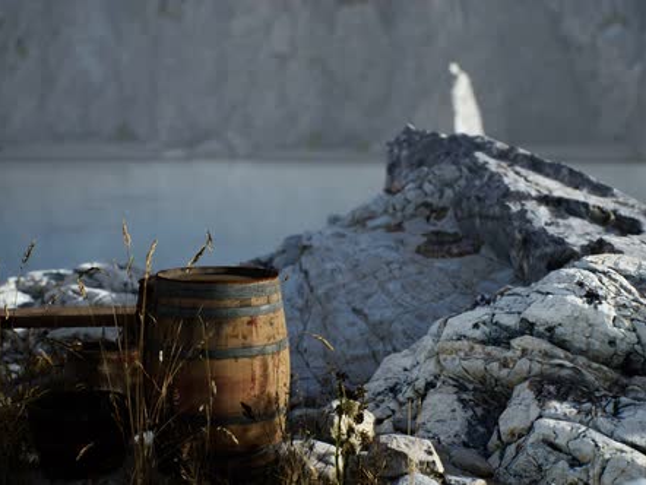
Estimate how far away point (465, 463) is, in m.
4.621
